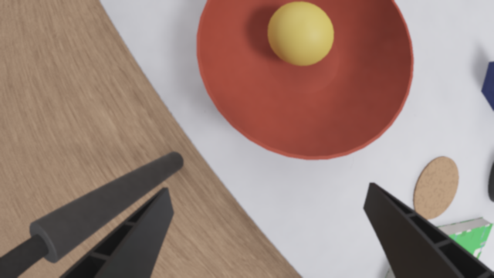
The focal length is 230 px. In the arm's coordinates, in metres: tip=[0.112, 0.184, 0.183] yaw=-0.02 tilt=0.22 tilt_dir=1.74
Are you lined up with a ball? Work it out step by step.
Ball: pixel (300, 33)
Spot straight below the gripper: (268, 147)
Error right in the image: about 0.026 m
Error up in the image: about 0.096 m
Image right, in the arm's axes = (cos(yaw), sin(yaw)) = (cos(-0.02), sin(-0.02)) = (1.000, -0.020)
Image up, in the arm's axes = (-sin(yaw), cos(yaw)) = (0.020, 1.000)
Move = error right * image right + error up * image up = 0.026 * (1.000, -0.020) + 0.096 * (0.020, 1.000) = (0.028, 0.095) m
New position = tip + move = (0.112, 0.184) + (0.028, 0.095) = (0.140, 0.279) m
Length of the move = sqrt(0.028^2 + 0.095^2) = 0.099 m
Lined up (within 0.02 m)? 0.099 >= 0.02, so no
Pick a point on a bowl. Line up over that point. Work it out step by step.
Bowl: pixel (312, 95)
Spot straight below the gripper: (268, 147)
Error right in the image: about 0.045 m
Error up in the image: about 0.052 m
Image right, in the arm's axes = (cos(yaw), sin(yaw)) = (cos(-0.02), sin(-0.02)) = (1.000, -0.020)
Image up, in the arm's axes = (-sin(yaw), cos(yaw)) = (0.020, 1.000)
Move = error right * image right + error up * image up = 0.045 * (1.000, -0.020) + 0.052 * (0.020, 1.000) = (0.046, 0.051) m
New position = tip + move = (0.112, 0.184) + (0.046, 0.051) = (0.158, 0.235) m
Length of the move = sqrt(0.046^2 + 0.051^2) = 0.069 m
Lined up before moving (within 0.02 m)? 0.069 >= 0.02, so no
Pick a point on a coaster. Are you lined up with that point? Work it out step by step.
Coaster: pixel (436, 187)
Spot straight below the gripper: (268, 147)
Error right in the image: about 0.218 m
Error up in the image: about -0.055 m
Image right, in the arm's axes = (cos(yaw), sin(yaw)) = (cos(-0.02), sin(-0.02)) = (1.000, -0.020)
Image up, in the arm's axes = (-sin(yaw), cos(yaw)) = (0.020, 1.000)
Move = error right * image right + error up * image up = 0.218 * (1.000, -0.020) + (-0.055) * (0.020, 1.000) = (0.217, -0.059) m
New position = tip + move = (0.112, 0.184) + (0.217, -0.059) = (0.329, 0.125) m
Length of the move = sqrt(0.217^2 + (-0.059)^2) = 0.225 m
Lined up (within 0.02 m)? 0.225 >= 0.02, so no
